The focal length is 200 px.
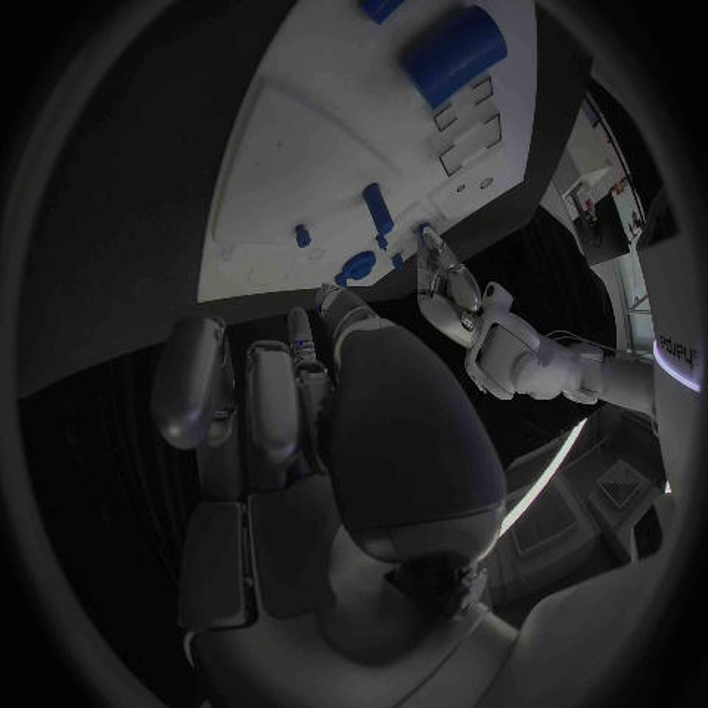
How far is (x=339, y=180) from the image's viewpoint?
0.14m

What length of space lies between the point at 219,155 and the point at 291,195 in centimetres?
6.0

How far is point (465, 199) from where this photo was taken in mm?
239

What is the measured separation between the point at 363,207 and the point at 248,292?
18.3cm

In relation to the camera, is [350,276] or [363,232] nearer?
[363,232]

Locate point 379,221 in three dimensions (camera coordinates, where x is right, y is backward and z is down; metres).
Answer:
(0.027, -0.158, -0.093)

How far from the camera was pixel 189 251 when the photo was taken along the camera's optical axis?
0.471ft

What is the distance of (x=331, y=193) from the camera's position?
148mm

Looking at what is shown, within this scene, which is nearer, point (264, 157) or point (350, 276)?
point (264, 157)

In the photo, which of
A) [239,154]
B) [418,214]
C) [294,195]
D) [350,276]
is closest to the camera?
[239,154]

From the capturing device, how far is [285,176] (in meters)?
0.11

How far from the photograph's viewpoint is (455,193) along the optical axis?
217 mm

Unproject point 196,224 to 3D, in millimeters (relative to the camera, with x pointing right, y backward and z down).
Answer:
(-130, -126, -88)

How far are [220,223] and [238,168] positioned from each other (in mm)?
42

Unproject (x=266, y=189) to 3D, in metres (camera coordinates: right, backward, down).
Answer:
(-0.059, -0.115, -0.093)

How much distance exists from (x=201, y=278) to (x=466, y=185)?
34.3 centimetres

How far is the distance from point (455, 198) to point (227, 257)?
0.991 feet

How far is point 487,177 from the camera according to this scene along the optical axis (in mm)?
193

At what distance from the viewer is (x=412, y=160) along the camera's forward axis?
0.15 metres

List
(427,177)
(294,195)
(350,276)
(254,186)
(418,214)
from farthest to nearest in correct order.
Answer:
(350,276), (418,214), (427,177), (294,195), (254,186)

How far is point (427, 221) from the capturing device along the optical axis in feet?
0.89

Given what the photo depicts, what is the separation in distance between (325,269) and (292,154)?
205 mm

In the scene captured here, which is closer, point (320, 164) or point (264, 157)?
point (264, 157)
